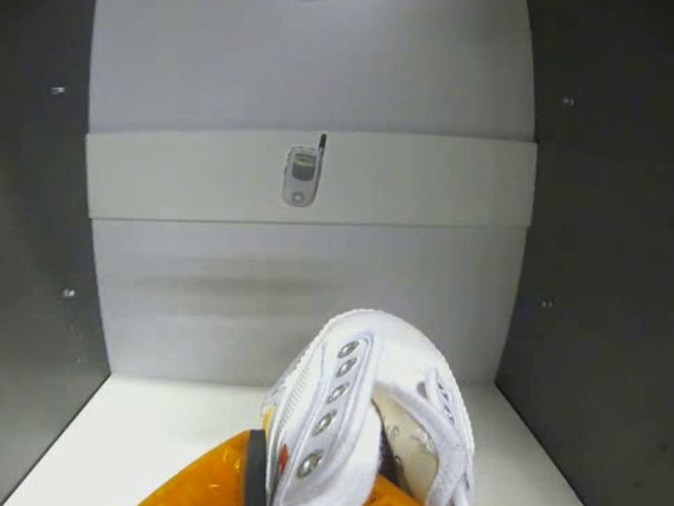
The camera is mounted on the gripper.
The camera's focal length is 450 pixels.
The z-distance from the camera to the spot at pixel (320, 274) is 13.3 in.
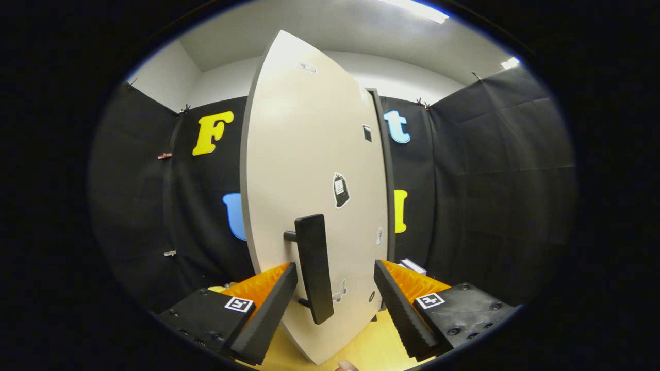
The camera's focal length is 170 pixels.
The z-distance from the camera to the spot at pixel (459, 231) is 31.1 in.
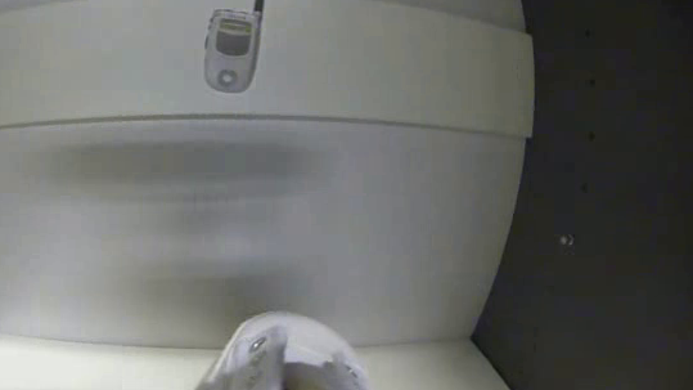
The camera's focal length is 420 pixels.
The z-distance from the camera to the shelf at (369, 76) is 8.2 in.
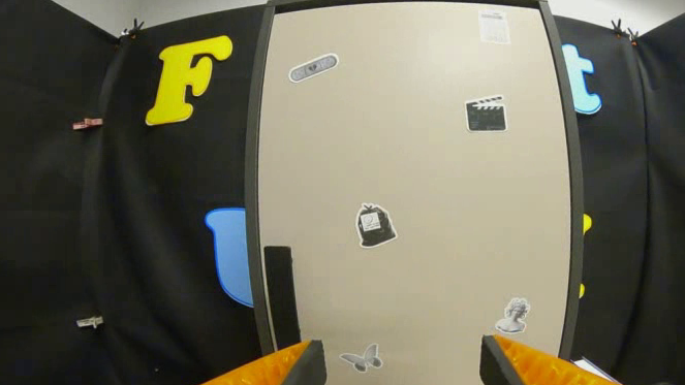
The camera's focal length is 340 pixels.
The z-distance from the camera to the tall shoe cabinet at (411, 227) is 13.4 in.
